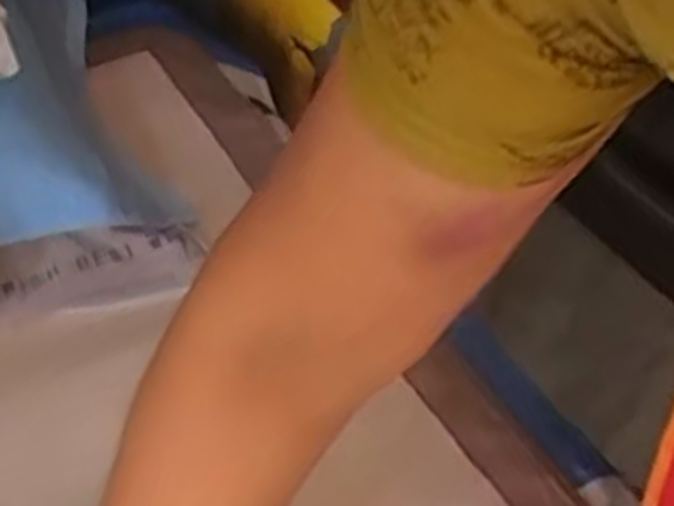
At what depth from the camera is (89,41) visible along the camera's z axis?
103.6cm

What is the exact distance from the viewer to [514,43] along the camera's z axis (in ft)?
0.85

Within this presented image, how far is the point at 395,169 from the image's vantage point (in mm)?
297

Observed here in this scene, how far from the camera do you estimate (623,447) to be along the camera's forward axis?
1468 mm

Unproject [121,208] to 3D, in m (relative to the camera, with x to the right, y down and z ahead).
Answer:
(-0.172, -0.035, 0.811)

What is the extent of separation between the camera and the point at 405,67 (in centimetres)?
28.0

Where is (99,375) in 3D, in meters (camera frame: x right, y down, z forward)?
(-0.173, 0.090, 0.742)

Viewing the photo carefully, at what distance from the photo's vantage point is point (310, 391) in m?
0.38

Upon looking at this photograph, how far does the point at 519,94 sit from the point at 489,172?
2.7 cm

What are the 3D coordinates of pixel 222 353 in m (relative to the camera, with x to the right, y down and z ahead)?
(-0.042, 0.036, 0.374)

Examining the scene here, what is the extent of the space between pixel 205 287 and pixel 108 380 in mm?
384

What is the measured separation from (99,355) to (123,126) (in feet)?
1.04

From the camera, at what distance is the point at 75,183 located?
794 mm

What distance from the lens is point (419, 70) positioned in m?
0.28

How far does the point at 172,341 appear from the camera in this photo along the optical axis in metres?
0.39
